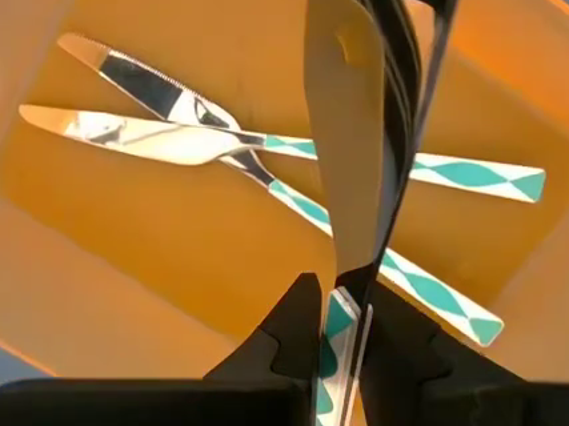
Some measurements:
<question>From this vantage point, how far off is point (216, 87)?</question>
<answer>The camera is 185 mm from point (216, 87).</answer>
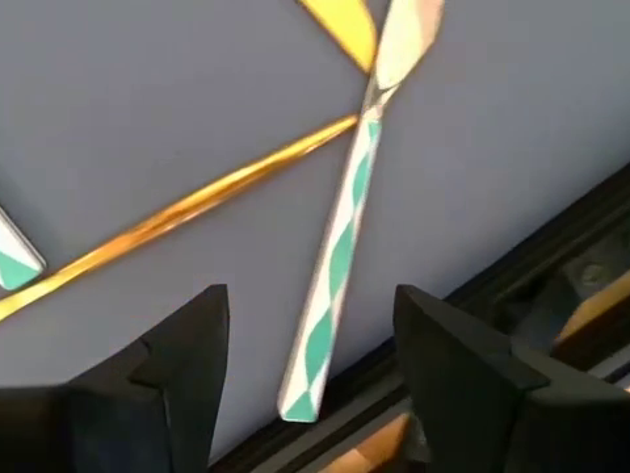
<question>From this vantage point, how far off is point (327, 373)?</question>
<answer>The camera is 190 mm from point (327, 373).</answer>
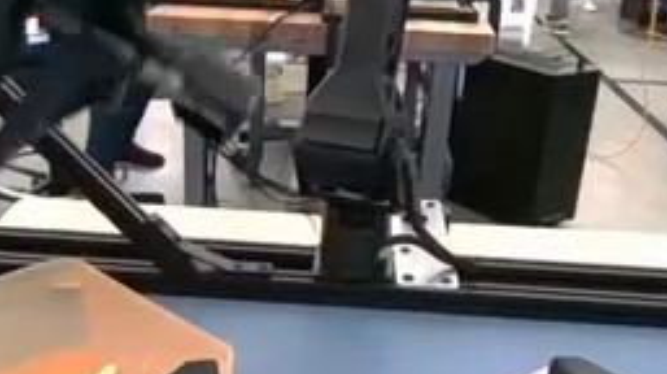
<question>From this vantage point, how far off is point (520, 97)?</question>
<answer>The camera is 2789 mm from point (520, 97).</answer>
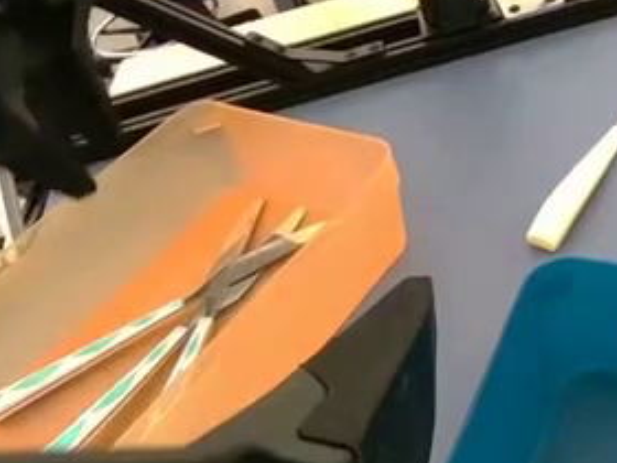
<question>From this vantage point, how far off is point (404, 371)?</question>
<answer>The camera is 76 mm from point (404, 371).</answer>
